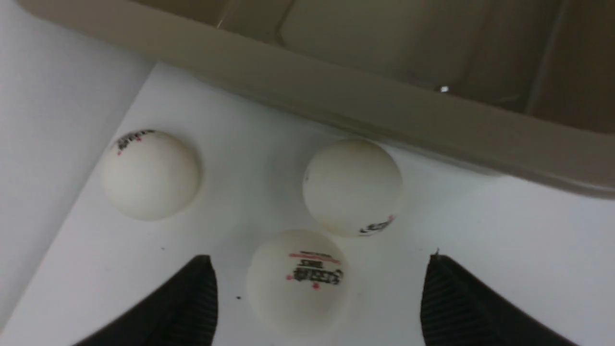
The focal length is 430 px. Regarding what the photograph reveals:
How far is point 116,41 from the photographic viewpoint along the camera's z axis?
5.35 inches

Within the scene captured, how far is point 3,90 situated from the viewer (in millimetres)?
167

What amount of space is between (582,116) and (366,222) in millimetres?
82

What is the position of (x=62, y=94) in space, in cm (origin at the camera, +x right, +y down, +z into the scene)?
(-11.0, -3.7, 19.4)

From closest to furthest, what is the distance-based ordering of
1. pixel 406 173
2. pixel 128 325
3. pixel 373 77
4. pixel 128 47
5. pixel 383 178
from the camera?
pixel 128 325
pixel 373 77
pixel 128 47
pixel 383 178
pixel 406 173

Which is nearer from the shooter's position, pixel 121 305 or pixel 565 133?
pixel 565 133

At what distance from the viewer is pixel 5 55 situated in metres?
0.163

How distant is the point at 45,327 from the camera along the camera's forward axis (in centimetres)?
20.0

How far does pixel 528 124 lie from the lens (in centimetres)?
9.6

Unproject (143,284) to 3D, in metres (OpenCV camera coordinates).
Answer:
(-0.076, 0.048, 0.200)

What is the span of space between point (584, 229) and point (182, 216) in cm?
17.5

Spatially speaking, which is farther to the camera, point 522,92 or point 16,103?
point 522,92

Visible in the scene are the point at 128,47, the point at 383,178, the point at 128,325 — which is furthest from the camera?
the point at 383,178

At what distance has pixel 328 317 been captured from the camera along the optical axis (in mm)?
155

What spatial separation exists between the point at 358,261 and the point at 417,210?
3.4cm

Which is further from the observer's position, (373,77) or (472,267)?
(472,267)

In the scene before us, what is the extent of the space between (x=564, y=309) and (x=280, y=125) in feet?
0.476

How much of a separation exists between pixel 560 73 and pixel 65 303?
0.245 meters

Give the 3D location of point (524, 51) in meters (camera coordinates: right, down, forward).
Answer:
(0.103, -0.061, 0.209)

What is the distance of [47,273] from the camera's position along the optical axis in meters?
0.210

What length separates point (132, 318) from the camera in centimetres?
8.4

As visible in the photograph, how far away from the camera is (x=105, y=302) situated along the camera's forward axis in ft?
0.656

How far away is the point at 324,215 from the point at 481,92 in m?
0.102
